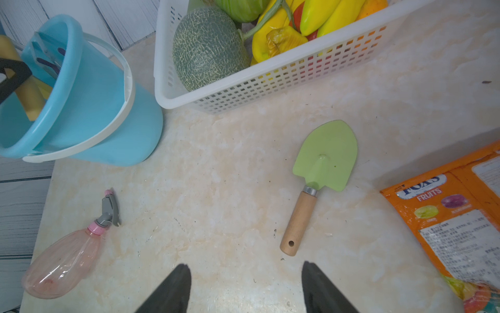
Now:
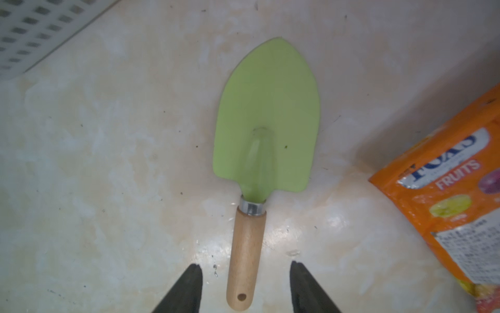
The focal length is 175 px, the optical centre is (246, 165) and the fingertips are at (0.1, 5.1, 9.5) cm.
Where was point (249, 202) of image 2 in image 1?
[309, 187]
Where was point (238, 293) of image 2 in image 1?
[289, 240]
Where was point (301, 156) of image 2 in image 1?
[343, 173]
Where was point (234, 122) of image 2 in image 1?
[310, 149]
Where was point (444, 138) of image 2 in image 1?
[422, 175]
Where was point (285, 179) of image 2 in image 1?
[331, 182]
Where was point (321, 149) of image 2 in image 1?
[355, 175]
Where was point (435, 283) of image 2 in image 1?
[435, 289]
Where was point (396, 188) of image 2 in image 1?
[395, 197]
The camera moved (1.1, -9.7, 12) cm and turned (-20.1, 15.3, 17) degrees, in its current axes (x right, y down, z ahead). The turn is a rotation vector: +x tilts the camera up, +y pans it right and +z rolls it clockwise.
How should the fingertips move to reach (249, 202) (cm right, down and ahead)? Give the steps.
Match in image 1: (309, 187)
Lens distortion: small
With the camera's turn undone = (309, 187) rotated by (20.1, -15.3, -17) degrees = (256, 114)
Shift in y = 114 - 202 = -88 px
Pixels from centre = 114 - 165 = -51 px
Depth = (focal length · move down - pixels from centre · move ahead) / shift = (175 · (-9.7) - (-51) · 12) / (-88) = (-1697.5 - (-612)) / (-88) = -1085.5 / (-88) = 12.3 cm
Right of the camera ≈ 0.2 cm
Down from the camera ≈ 2.4 cm
Offset = (right, down, depth) - fingertips = (0.2, 2.4, 12.3) - (0.1, 5.1, 9.5) = (0.1, -2.7, 2.8) cm
Is that point where the fingertips would close? no
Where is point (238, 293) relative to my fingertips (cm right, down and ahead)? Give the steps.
Match in image 1: (289, 240)
Lens distortion: small
With the camera's turn undone = (289, 240) rotated by (20.1, -15.3, -17) degrees = (250, 166)
Shift in y = 166 - 293 = -127 px
Pixels from centre = 166 - 165 = 1 px
Depth = (focal length · move down - pixels from centre · move ahead) / shift = (175 · (-9.7) - 1 · 12) / (-127) = (-1697.5 - 12) / (-127) = -1709.5 / (-127) = 13.5 cm
Right of the camera ≈ -0.6 cm
Down from the camera ≈ 9.2 cm
Offset = (right, down, depth) - fingertips = (-0.6, 9.2, 13.5) - (0.1, 5.1, 9.5) = (-0.7, 4.1, 4.0) cm
Is that point where the fingertips would close? no
